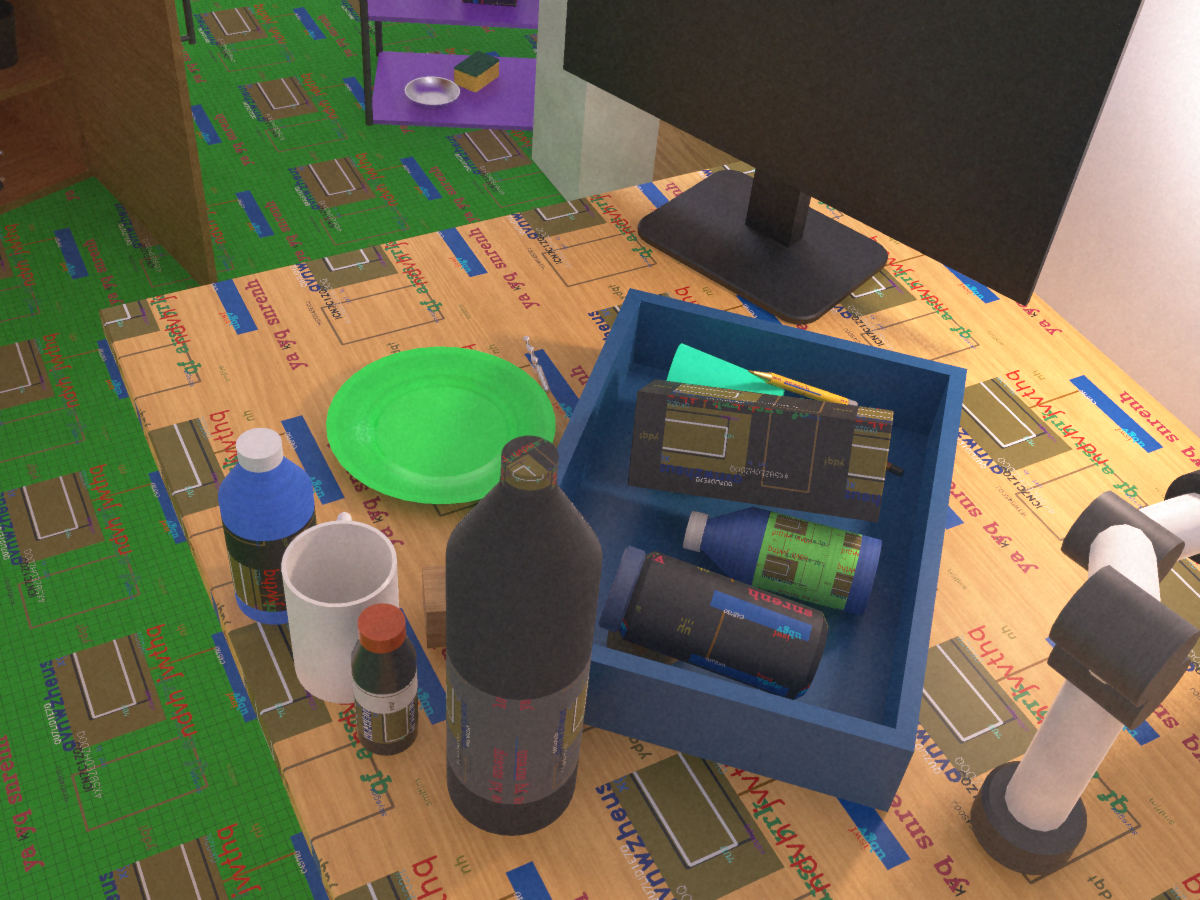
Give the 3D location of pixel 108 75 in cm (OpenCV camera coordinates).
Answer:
(-79.2, -60.3, 216.3)

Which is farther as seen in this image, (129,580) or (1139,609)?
(129,580)

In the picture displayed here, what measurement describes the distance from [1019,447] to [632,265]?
0.412m

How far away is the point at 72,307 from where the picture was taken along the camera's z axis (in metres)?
2.186

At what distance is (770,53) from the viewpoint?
1.243 meters

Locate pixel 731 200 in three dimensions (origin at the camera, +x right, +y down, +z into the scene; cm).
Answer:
(13.9, -26.3, 141.6)

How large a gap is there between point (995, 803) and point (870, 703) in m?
0.121

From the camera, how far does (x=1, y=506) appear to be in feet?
6.150

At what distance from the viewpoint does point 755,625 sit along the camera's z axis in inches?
35.84

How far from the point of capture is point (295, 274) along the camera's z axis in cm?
128.7

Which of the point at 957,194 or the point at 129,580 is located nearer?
the point at 957,194

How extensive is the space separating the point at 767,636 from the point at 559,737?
0.561 feet

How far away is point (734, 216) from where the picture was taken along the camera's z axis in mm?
1395

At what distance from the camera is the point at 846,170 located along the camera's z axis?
1.253 metres

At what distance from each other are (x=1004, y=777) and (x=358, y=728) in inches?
17.27

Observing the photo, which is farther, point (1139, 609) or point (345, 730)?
point (345, 730)

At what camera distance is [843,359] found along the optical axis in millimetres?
1159
